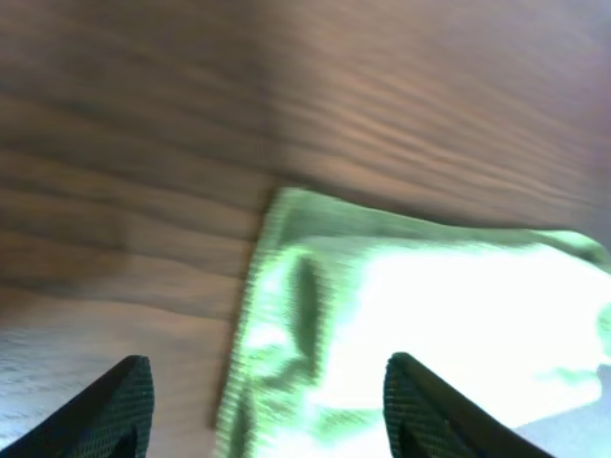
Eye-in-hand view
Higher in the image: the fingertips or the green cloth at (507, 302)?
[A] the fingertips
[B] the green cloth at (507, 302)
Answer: B
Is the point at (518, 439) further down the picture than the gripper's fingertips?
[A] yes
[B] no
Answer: A
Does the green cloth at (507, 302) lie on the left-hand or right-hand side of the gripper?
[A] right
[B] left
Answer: A
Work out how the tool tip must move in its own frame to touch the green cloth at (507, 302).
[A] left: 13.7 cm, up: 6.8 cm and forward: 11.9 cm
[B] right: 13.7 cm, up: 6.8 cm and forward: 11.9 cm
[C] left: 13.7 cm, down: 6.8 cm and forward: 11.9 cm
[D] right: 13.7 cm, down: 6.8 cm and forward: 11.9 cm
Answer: D
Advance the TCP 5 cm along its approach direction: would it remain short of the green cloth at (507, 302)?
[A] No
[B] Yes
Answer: B
